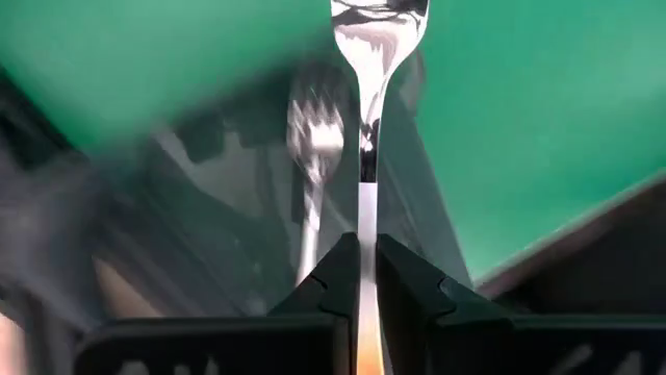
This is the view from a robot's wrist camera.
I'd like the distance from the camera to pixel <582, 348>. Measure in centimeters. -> Close to 3.6 centimeters.
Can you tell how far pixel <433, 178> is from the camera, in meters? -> It's 0.219 meters away.
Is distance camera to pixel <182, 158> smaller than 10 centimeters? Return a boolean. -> False
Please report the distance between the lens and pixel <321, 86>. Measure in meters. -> Roughly 0.179 meters.
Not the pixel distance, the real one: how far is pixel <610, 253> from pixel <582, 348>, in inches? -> Around 15.6 inches.
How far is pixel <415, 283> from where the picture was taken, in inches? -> Its depth is about 2.8 inches.
